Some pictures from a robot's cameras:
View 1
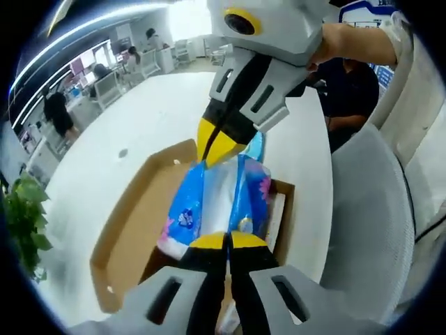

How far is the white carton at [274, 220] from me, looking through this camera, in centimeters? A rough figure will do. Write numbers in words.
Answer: Twenty centimetres
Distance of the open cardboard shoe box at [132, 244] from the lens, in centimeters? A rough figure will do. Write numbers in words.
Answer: Twenty-one centimetres
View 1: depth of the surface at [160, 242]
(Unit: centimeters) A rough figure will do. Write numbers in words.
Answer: Twelve centimetres
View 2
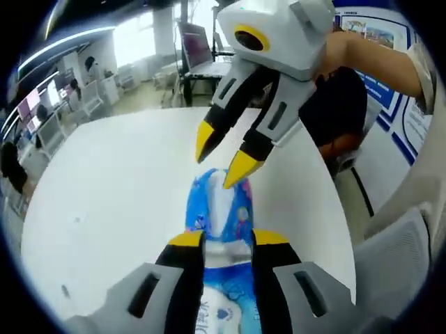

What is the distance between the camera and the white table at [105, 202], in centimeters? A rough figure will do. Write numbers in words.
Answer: Twenty-three centimetres
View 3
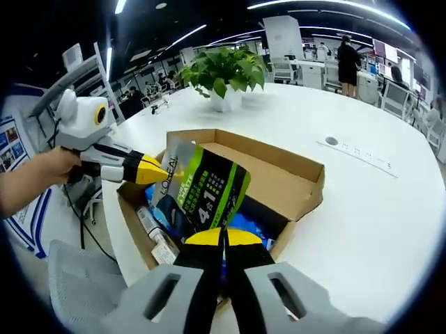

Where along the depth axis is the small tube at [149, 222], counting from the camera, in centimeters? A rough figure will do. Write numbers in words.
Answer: Twenty-five centimetres
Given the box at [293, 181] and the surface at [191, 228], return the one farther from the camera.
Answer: The box at [293, 181]
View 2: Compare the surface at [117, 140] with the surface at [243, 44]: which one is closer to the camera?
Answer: The surface at [243, 44]
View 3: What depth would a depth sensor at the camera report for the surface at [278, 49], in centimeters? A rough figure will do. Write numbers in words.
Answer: Three hundred seventy centimetres
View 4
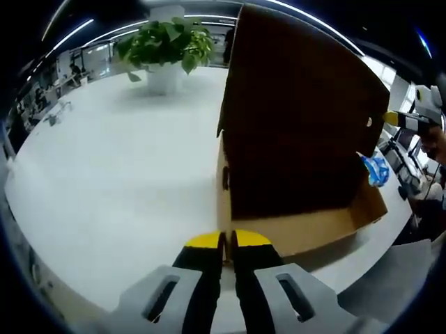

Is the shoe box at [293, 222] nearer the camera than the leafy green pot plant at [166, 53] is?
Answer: Yes
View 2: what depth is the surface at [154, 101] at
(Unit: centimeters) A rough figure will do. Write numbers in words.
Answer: Two hundred thirty-eight centimetres
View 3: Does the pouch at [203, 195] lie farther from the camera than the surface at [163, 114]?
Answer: No
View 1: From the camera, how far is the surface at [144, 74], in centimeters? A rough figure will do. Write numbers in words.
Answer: Two hundred ten centimetres
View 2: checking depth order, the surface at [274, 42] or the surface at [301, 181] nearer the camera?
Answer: The surface at [274, 42]
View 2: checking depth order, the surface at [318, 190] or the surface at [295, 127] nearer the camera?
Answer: The surface at [295, 127]
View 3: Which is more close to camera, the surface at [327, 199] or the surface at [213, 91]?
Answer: The surface at [327, 199]
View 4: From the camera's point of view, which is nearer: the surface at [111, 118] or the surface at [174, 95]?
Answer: The surface at [111, 118]
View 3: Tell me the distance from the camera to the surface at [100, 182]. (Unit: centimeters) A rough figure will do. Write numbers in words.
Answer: One hundred sixty-eight centimetres
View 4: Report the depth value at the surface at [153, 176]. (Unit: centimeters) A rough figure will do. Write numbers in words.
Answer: Twenty-three centimetres
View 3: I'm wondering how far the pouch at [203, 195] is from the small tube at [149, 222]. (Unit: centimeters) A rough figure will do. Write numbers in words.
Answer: Eighteen centimetres
